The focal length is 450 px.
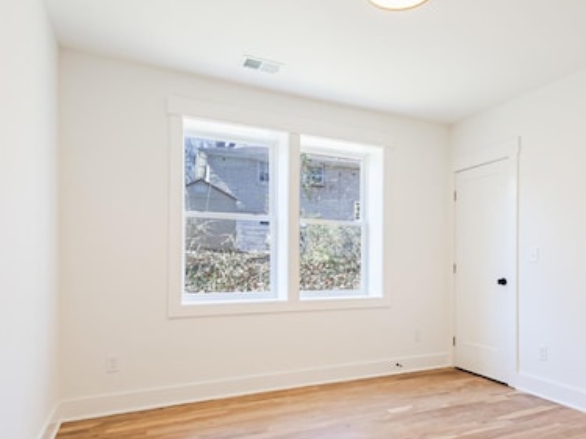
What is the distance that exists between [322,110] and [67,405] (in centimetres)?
308

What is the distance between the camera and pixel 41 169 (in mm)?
2763

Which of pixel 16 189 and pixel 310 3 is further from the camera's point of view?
pixel 310 3

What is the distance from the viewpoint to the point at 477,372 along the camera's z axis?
4.10 meters

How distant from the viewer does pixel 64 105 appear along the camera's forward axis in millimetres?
3391

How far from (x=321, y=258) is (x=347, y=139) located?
113cm

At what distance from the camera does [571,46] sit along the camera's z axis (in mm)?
2962

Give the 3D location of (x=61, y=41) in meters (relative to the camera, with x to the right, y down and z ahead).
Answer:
(-1.53, -1.18, 3.31)

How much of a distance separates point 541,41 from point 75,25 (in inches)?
118

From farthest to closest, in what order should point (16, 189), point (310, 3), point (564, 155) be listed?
point (564, 155) > point (310, 3) > point (16, 189)

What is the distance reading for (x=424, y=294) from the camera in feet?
14.6

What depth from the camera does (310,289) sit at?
13.6ft

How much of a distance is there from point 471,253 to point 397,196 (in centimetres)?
92

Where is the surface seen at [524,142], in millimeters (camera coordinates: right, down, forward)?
(1986, -650, 3735)

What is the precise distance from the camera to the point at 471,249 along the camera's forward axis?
429 cm

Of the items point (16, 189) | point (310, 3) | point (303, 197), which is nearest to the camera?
point (16, 189)

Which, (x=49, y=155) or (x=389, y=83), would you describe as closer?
(x=49, y=155)

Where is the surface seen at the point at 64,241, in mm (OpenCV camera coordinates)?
(-1568, 167, 3312)

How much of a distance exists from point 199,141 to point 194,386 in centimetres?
199

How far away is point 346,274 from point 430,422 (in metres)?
1.74

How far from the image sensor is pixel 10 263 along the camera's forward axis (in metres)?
2.06

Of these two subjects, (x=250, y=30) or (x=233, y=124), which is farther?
(x=233, y=124)

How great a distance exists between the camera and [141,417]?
3.15 meters
